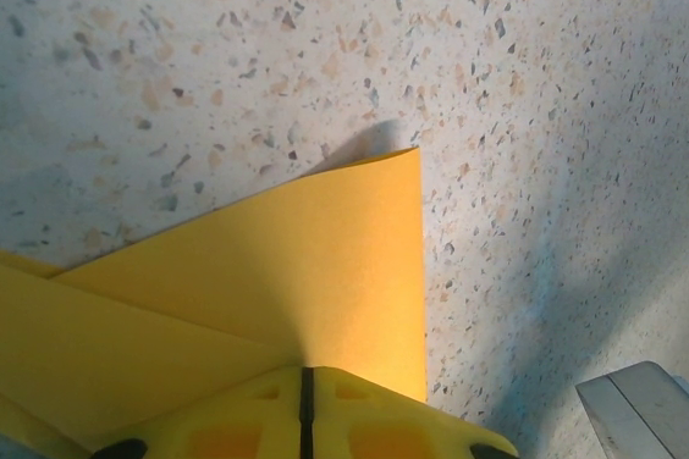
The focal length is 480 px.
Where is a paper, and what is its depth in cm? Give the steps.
Pixel: (95, 365)
Endpoints: (81, 444), (124, 305)
Size in the image = sqrt((124 - 81)^2 + (444 - 305)^2) = 145 px
True size: about 2.1 cm
Distance = focal length * true size / size in the image = 480 * 2.1 / 145 = 7.0 cm
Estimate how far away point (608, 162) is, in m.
0.173
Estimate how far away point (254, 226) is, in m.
0.076
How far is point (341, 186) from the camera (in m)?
0.085
